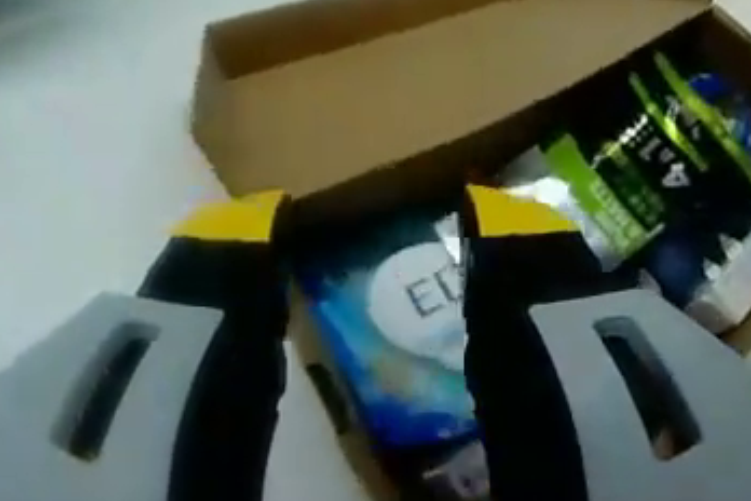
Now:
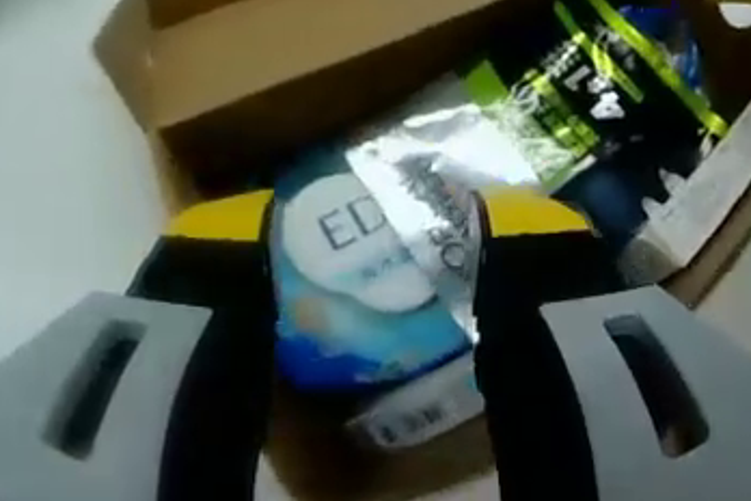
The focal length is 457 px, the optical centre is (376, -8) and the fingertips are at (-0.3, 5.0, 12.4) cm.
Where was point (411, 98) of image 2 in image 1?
[499, 171]
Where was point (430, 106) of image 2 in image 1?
[515, 179]
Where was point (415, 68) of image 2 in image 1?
[506, 142]
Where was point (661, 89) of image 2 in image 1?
[723, 159]
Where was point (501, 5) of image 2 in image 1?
[586, 81]
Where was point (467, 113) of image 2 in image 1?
[548, 184]
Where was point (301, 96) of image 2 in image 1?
[397, 169]
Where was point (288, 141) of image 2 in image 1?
[378, 213]
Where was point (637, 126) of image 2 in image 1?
[701, 194]
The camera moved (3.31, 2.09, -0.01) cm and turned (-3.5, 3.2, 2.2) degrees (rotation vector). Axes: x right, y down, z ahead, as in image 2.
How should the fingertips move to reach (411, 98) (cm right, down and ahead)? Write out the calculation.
In image 1: (499, 171)
Lens distortion: too large to triangulate
Estimated depth: about 21.3 cm
Right of the camera = (x - centre x) * depth / focal length = (411 - 376) * 21.3 / 457 = 1.6 cm
Down from the camera = (y - centre y) * depth / focal length = (98 - (-8)) * 21.3 / 457 = 4.9 cm
From the fingertips = (right, down, depth) - fingertips = (1.6, 4.9, 21.3) - (-0.3, 5.0, 12.4) = (1.9, -0.1, 8.9) cm
Would closing now pinch that exact spot? no
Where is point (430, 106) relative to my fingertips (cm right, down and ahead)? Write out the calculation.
In image 1: (515, 179)
Lens distortion: too large to triangulate
Estimated depth: about 20.9 cm
Right of the camera: about 2.5 cm
Down from the camera: about 5.4 cm
From the fingertips = (right, down, depth) - fingertips = (2.5, 5.4, 20.9) - (-0.3, 5.0, 12.4) = (2.8, 0.4, 8.5) cm
Would closing now pinch that exact spot? no
